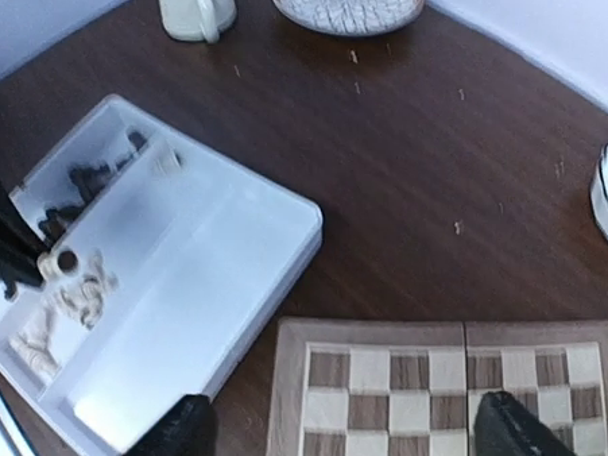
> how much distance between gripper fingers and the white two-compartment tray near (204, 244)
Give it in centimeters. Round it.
32cm.
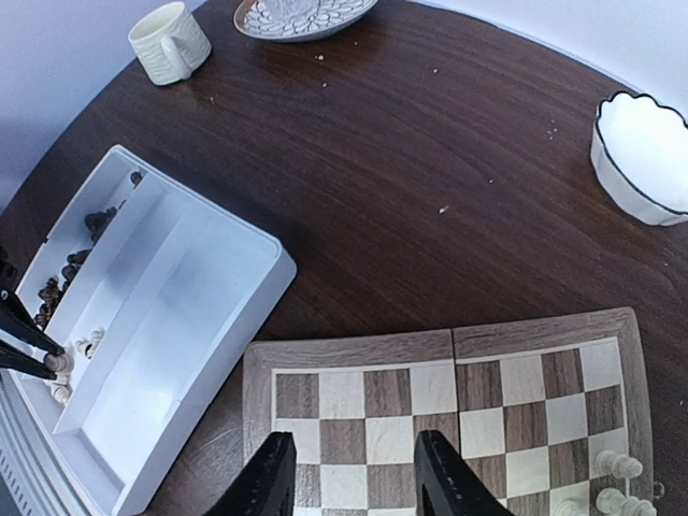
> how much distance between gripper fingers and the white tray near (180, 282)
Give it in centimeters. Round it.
26cm.
